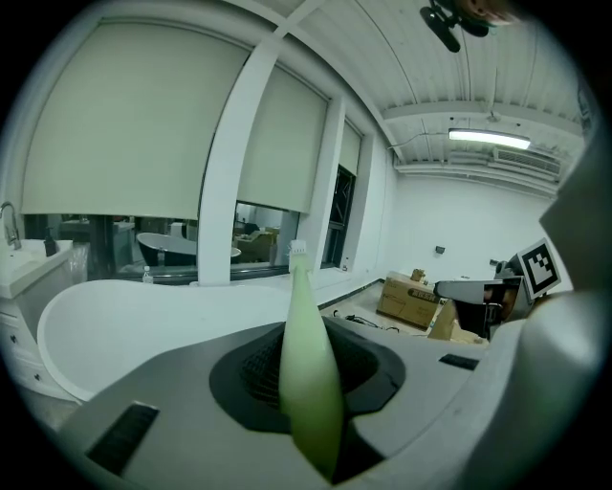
From the viewpoint of this photo, the spot at [398, 311] is 1.63 m away.
The spot at [393, 303] sits 1.66 m from the camera.
The spot at [276, 120] has a depth from the camera of 1.00 m.
